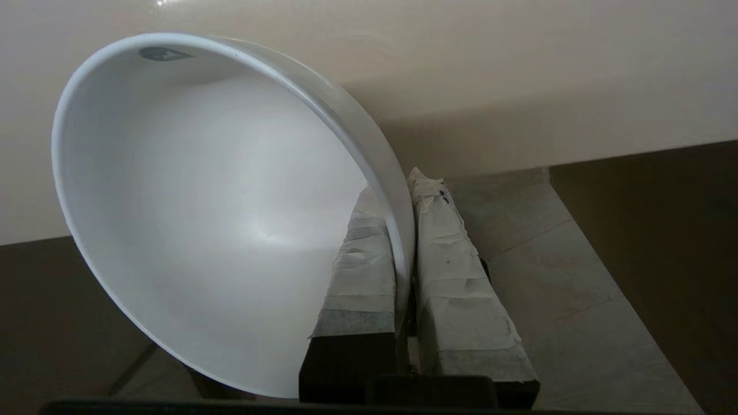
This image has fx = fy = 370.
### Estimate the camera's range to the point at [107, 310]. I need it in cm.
roughly 112.8 centimetres

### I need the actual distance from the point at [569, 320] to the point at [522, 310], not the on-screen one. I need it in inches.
roughly 6.6 inches

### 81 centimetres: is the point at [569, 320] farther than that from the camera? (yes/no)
yes

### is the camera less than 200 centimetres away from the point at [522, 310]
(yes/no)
yes

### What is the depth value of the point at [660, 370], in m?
roughly 1.352 metres

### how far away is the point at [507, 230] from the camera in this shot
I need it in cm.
roughly 121.7 centimetres

